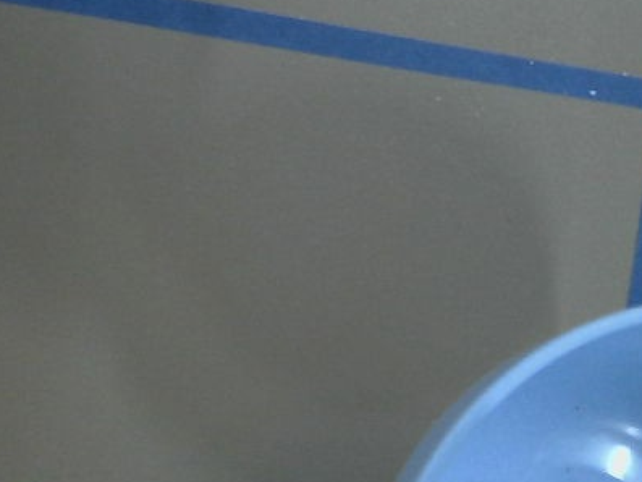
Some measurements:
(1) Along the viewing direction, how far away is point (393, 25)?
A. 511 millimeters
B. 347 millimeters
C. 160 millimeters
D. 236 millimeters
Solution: D.
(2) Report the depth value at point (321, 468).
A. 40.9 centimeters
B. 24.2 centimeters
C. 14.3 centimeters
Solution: B.
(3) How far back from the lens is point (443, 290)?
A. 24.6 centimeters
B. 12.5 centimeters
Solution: A.
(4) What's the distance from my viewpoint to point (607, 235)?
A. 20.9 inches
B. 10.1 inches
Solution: B.
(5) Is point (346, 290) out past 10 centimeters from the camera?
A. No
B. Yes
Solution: B.
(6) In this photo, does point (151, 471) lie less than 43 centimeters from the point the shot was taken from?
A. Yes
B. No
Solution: A.
